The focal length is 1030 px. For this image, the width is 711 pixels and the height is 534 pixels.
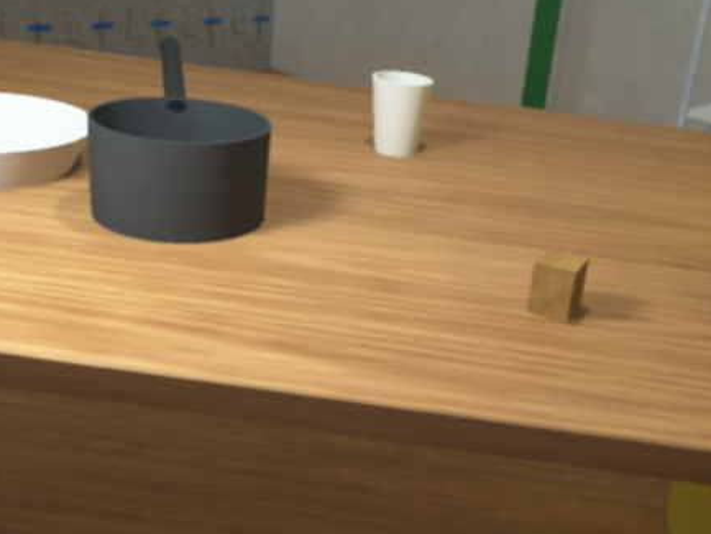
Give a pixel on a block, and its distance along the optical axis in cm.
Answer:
(557, 285), 85.6 cm

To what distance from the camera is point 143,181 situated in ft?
3.048

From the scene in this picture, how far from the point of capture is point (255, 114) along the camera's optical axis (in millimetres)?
1039

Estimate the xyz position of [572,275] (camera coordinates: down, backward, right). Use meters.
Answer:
(0.007, -0.848, 0.181)

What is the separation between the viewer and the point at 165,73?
3.697 ft

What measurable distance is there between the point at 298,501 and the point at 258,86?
73.0cm

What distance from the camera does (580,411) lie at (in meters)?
0.718

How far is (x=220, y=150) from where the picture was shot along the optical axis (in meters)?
0.929

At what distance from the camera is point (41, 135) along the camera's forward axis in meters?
1.197

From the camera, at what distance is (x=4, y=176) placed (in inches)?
40.73

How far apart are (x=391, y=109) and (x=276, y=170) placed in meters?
0.173

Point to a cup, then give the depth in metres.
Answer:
[399,110], 1.263 metres

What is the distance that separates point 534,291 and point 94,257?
0.380 m

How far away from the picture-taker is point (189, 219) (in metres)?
0.944

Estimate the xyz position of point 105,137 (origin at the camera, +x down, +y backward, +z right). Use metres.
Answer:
(-0.115, -0.932, -0.220)
